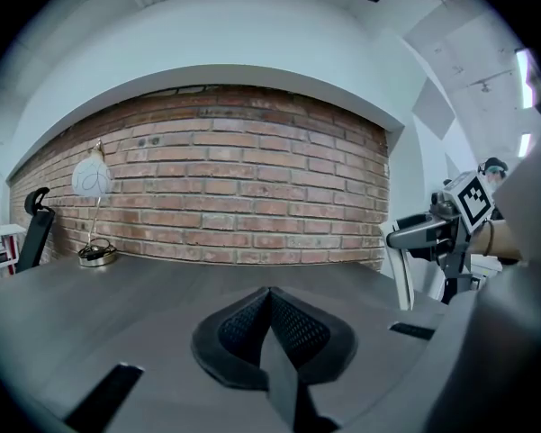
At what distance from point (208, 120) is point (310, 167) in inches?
16.94

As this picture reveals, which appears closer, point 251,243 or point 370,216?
point 251,243

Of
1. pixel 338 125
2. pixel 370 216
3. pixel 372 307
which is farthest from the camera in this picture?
pixel 370 216

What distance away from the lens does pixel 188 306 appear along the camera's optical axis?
22.1 cm

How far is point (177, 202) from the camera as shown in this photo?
0.426 metres

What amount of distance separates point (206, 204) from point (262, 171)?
0.745 feet

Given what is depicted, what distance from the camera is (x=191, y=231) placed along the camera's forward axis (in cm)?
43.8

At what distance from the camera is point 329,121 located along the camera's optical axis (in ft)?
1.658

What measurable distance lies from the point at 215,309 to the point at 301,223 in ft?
1.268

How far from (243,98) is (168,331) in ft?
2.383

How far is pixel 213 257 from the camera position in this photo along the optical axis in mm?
453

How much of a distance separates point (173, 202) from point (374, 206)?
0.856m

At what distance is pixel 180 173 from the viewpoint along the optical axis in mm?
424

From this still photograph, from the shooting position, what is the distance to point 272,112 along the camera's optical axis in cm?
46.5

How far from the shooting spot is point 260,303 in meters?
0.089

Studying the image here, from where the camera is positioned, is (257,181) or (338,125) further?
(338,125)

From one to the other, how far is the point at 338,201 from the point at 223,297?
0.521m

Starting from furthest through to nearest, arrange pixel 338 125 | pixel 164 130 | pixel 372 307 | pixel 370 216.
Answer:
pixel 370 216 > pixel 338 125 > pixel 164 130 > pixel 372 307

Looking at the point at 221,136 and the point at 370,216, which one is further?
the point at 370,216

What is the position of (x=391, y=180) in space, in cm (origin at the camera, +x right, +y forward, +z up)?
(63.0, 56.5, 19.4)

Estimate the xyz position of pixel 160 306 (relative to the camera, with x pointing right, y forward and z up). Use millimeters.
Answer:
(-222, 197, -180)

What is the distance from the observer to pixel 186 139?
420mm

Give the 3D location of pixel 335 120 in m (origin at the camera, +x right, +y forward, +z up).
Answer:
(0.291, 0.509, 0.437)
